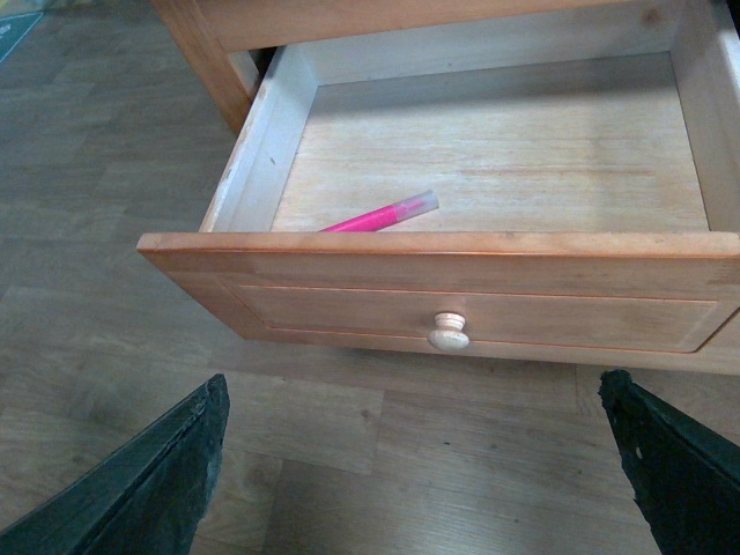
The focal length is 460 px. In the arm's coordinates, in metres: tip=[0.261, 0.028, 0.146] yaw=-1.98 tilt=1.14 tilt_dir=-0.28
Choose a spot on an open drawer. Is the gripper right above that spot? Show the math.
Open drawer: at (463, 295)
Spot straight below the gripper: (492, 552)
Offset right in the image ≈ 0.010 m (measured parallel to the ground, though from here the point appears left of the landing spot)
Offset up in the image ≈ 0.102 m
Image right, in the arm's axes = (cos(yaw), sin(yaw)) = (cos(-1.98), sin(-1.98)) = (-0.398, -0.917)
Image up, in the arm's axes = (-sin(yaw), cos(yaw)) = (0.917, -0.398)
Move = offset right × image right + offset up × image up = 0.010 × (-0.398, -0.917) + 0.102 × (0.917, -0.398) = (0.090, -0.050) m
Target = tip + move = (0.261, 0.028) + (0.090, -0.050) = (0.351, -0.022) m
Distance to move = √(0.090² + (-0.050)²) = 0.103 m
Lined up (within 0.02 m)? 0.103 ≥ 0.02, so no
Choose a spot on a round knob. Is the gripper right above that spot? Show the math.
Round knob: at (450, 331)
Spot straight below the gripper: (492, 552)
Offset right in the image ≈ 0.000 m
Offset up in the image ≈ 0.093 m
Image right, in the arm's axes = (cos(yaw), sin(yaw)) = (cos(-1.98), sin(-1.98)) = (-0.398, -0.917)
Image up, in the arm's axes = (-sin(yaw), cos(yaw)) = (0.917, -0.398)
Move = offset right × image right + offset up × image up = 0.000 × (-0.398, -0.917) + 0.093 × (0.917, -0.398) = (0.085, -0.037) m
Target = tip + move = (0.261, 0.028) + (0.085, -0.037) = (0.346, -0.009) m
Distance to move = √(0.085² + (-0.037)²) = 0.093 m
Lined up (within 0.02 m)? 0.093 ≥ 0.02, so no
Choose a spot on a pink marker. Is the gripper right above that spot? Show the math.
Pink marker: at (380, 215)
Spot straight below the gripper: (492, 552)
Offset right in the image ≈ -0.048 m
Offset up in the image ≈ 0.214 m
Image right, in the arm's axes = (cos(yaw), sin(yaw)) = (cos(-1.98), sin(-1.98)) = (-0.398, -0.917)
Image up, in the arm's axes = (-sin(yaw), cos(yaw)) = (0.917, -0.398)
Move = offset right × image right + offset up × image up = -0.048 × (-0.398, -0.917) + 0.214 × (0.917, -0.398) = (0.215, -0.041) m
Target = tip + move = (0.261, 0.028) + (0.215, -0.041) = (0.476, -0.013) m
Distance to move = √(0.215² + (-0.041)²) = 0.219 m
Lined up (within 0.02 m)? 0.219 ≥ 0.02, so no
